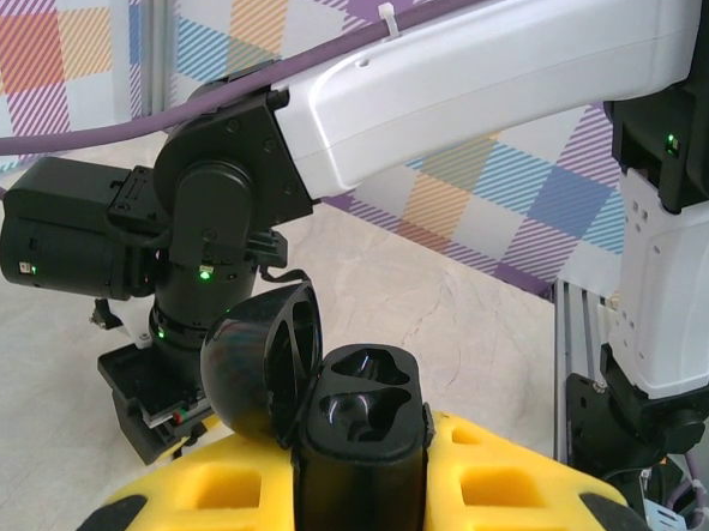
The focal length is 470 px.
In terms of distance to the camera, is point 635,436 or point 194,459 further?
point 635,436

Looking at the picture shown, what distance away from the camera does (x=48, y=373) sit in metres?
0.39

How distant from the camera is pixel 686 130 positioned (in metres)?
0.22

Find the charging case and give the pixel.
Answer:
(364, 439)

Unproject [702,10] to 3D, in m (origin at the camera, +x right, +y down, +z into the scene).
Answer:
(0.141, -0.103, 0.188)

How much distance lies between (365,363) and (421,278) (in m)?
0.55

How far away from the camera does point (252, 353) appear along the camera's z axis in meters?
0.08

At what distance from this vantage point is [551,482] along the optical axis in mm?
69

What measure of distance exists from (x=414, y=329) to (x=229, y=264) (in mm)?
346

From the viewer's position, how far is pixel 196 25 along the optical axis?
0.74 meters

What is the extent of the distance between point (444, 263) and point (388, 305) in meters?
0.15

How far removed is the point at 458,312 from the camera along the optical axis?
606 mm

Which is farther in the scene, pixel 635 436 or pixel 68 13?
pixel 68 13

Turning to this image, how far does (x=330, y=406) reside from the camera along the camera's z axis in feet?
0.28

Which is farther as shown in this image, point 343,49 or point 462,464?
point 343,49

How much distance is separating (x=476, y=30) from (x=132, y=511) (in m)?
0.20

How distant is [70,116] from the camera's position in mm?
675

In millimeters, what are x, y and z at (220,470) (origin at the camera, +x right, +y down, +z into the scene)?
(-21, 32, 74)
